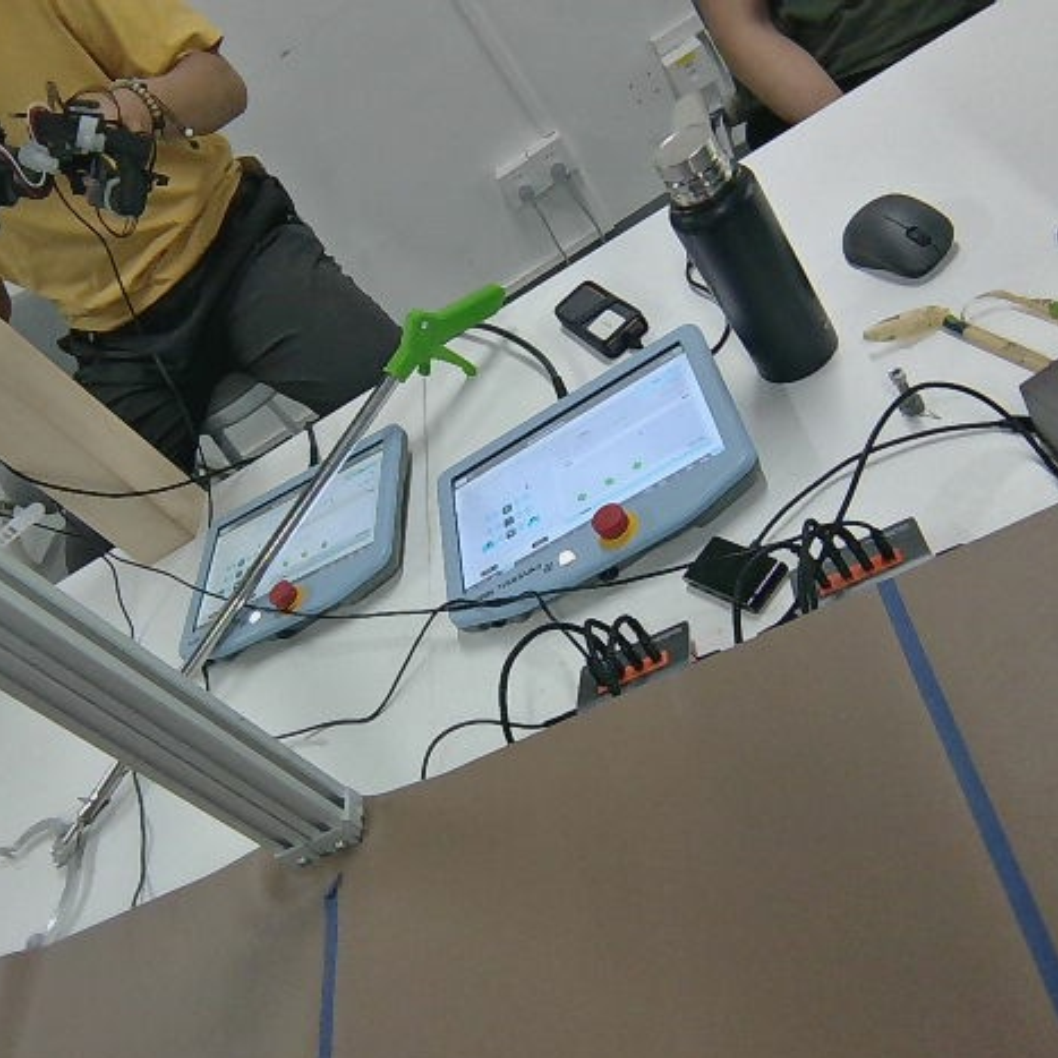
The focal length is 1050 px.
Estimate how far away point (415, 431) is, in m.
1.197
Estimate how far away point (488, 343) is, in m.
1.217
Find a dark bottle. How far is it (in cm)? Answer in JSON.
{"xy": [721, 216], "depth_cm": 77.9}
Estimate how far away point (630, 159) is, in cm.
239.7
